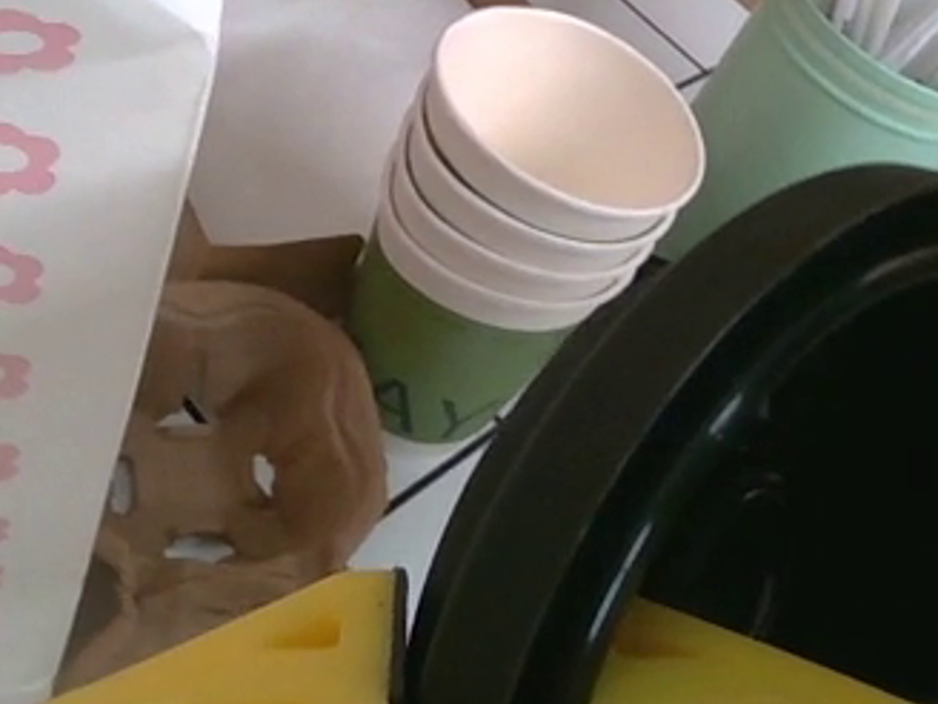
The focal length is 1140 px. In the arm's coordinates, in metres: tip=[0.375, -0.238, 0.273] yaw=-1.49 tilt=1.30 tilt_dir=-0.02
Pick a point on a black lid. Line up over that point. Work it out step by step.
Black lid: pixel (816, 447)
Going straight down, the gripper lands at: (483, 636)
Offset right in the image ≈ 0.047 m
Offset up in the image ≈ 0.037 m
Image right, in the arm's axes = (cos(yaw), sin(yaw)) = (cos(-1.49), sin(-1.49)) = (0.081, -0.997)
Image up, in the arm's axes = (-sin(yaw), cos(yaw)) = (0.997, 0.081)
Move = offset right × image right + offset up × image up = 0.047 × (0.081, -0.997) + 0.037 × (0.997, 0.081) = (0.041, -0.044) m
New position = tip + move = (0.375, -0.238) + (0.041, -0.044) = (0.416, -0.282) m
Distance to move = √(0.041² + (-0.044)²) = 0.060 m
Lined up already (within 0.02 m)? 0.060 ≥ 0.02, so no
